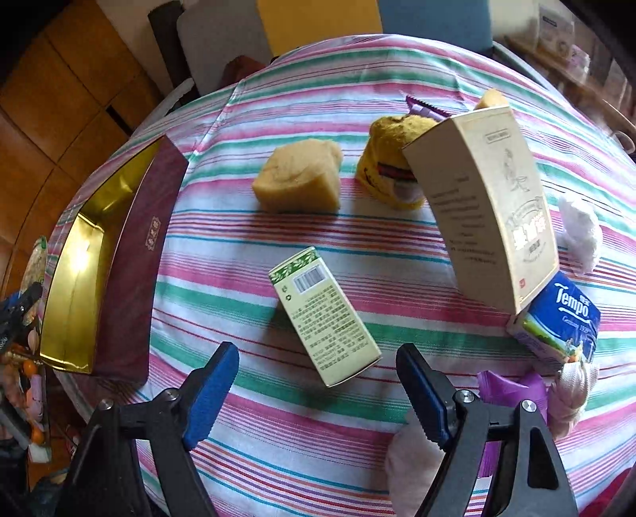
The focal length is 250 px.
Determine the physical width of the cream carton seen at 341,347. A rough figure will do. 3 centimeters
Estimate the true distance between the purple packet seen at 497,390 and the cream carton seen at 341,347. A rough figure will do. 9 centimeters
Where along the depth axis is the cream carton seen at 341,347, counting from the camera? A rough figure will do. 11 centimeters
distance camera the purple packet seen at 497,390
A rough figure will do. 9 centimeters
